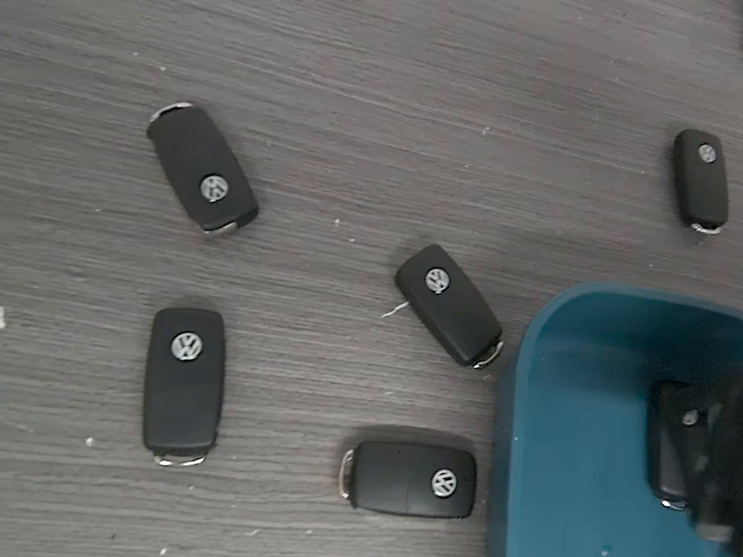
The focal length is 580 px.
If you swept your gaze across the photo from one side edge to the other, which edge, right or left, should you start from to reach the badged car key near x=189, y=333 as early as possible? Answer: left
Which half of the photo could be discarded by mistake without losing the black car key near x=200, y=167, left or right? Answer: right
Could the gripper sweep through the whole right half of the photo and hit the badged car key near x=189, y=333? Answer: no
